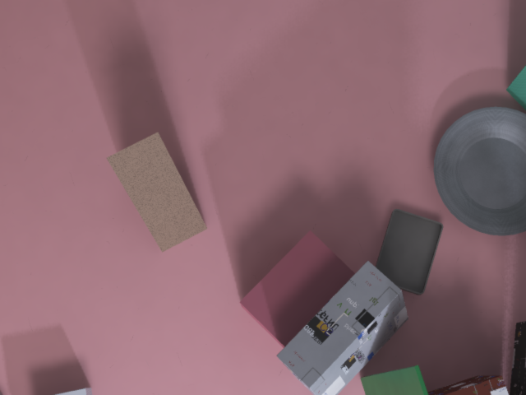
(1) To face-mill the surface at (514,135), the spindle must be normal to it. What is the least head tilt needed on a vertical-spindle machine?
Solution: 28 degrees
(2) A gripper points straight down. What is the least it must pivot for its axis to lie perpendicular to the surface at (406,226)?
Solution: 0 degrees
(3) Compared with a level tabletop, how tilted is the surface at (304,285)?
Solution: 0 degrees
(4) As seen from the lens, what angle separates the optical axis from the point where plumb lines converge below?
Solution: 11 degrees
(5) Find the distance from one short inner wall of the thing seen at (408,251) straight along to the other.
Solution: 0.082 m
